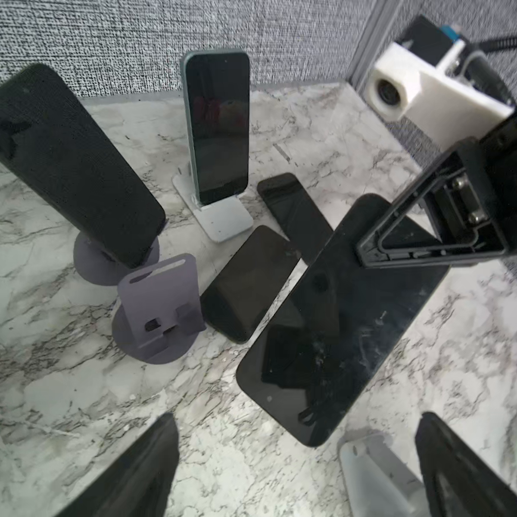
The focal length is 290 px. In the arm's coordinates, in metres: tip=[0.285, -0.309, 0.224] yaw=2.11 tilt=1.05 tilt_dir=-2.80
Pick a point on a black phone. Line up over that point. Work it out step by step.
Black phone: at (293, 209)
Spot straight below the gripper: (216, 450)
Gap right in the picture ≈ 0.074 m
Gap up in the picture ≈ 0.287 m
Picture right, in the arm's axes = (cos(yaw), sin(yaw)) = (cos(2.11), sin(2.11)) = (-0.513, 0.858)
Picture up, in the arm's axes = (-sin(yaw), cos(yaw)) = (-0.858, -0.513)
Move = gap right × picture right + gap up × picture up = 0.074 × (-0.513, 0.858) + 0.287 × (-0.858, -0.513) = (-0.284, -0.084) m
Target = tip + move = (0.285, -0.309) + (-0.284, -0.084) = (0.001, -0.393) m
Length of the move = √((-0.284)² + (-0.084)²) = 0.296 m
Lined up already (within 0.02 m)? 0.296 ≥ 0.02, so no
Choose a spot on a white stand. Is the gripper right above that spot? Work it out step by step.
White stand: at (224, 218)
Spot straight below the gripper: (216, 450)
Gap right in the picture ≈ -0.023 m (measured in the arm's xy plane; from this camera angle, the point appears right of the landing spot)
Gap up in the picture ≈ 0.247 m
Picture right, in the arm's axes = (cos(yaw), sin(yaw)) = (cos(2.11), sin(2.11)) = (-0.513, 0.858)
Picture up, in the arm's axes = (-sin(yaw), cos(yaw)) = (-0.858, -0.513)
Move = gap right × picture right + gap up × picture up = -0.023 × (-0.513, 0.858) + 0.247 × (-0.858, -0.513) = (-0.200, -0.146) m
Target = tip + move = (0.285, -0.309) + (-0.200, -0.146) = (0.085, -0.455) m
Length of the move = √((-0.200)² + (-0.146)²) = 0.248 m
Lined up (within 0.02 m)? 0.248 ≥ 0.02, so no
